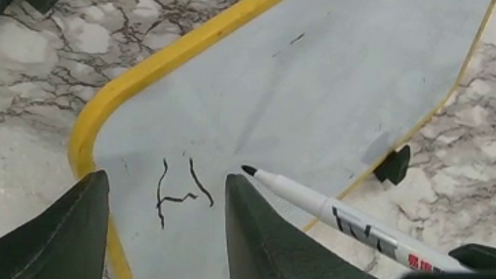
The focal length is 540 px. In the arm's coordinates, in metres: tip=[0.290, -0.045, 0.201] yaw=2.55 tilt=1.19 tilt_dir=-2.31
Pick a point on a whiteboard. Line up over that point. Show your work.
Whiteboard: pixel (320, 84)
Spot straight below the gripper: (134, 203)
Offset right in the image ≈ 0.085 m
Offset up in the image ≈ 0.057 m
Image right, in the arm's axes = (cos(yaw), sin(yaw)) = (cos(2.55), sin(2.55)) = (-0.830, 0.558)
Image up, in the arm's axes = (-sin(yaw), cos(yaw)) = (-0.558, -0.830)
Move = offset right × image right + offset up × image up = 0.085 × (-0.830, 0.558) + 0.057 × (-0.558, -0.830) = (-0.102, 0.000) m
New position = tip + move = (0.290, -0.045) + (-0.102, 0.000) = (0.188, -0.045) m
Distance to move = √((-0.102)² + 0.000²) = 0.102 m
Lined up before the move (within 0.02 m)? 0.102 ≥ 0.02, so no
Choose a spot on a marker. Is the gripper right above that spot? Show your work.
Marker: pixel (406, 249)
Spot straight below the gripper: (134, 203)
Offset right in the image ≈ 0.088 m
Offset up in the image ≈ -0.016 m
Image right, in the arm's axes = (cos(yaw), sin(yaw)) = (cos(2.55), sin(2.55)) = (-0.830, 0.558)
Image up, in the arm's axes = (-sin(yaw), cos(yaw)) = (-0.558, -0.830)
Move = offset right × image right + offset up × image up = 0.088 × (-0.830, 0.558) + (-0.016) × (-0.558, -0.830) = (-0.064, 0.062) m
New position = tip + move = (0.290, -0.045) + (-0.064, 0.062) = (0.226, 0.017) m
Distance to move = √((-0.064)² + 0.062²) = 0.089 m
Lined up (within 0.02 m)? 0.089 ≥ 0.02, so no
